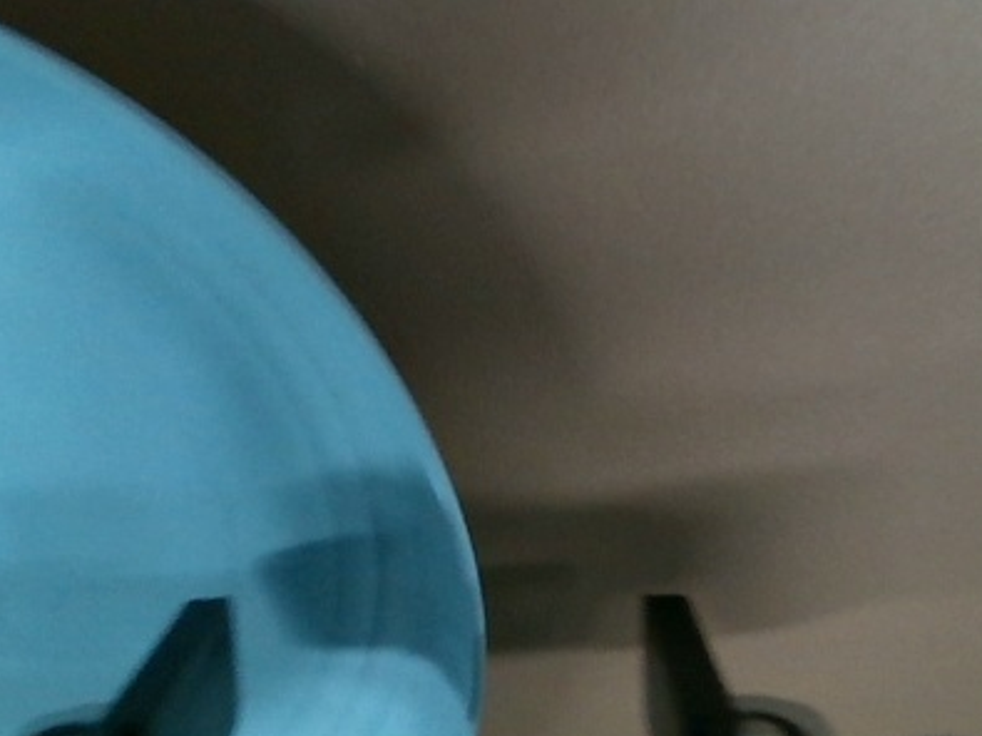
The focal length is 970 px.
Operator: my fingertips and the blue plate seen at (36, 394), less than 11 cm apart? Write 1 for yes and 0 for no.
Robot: 1
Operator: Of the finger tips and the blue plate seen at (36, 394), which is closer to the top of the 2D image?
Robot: the blue plate seen at (36, 394)
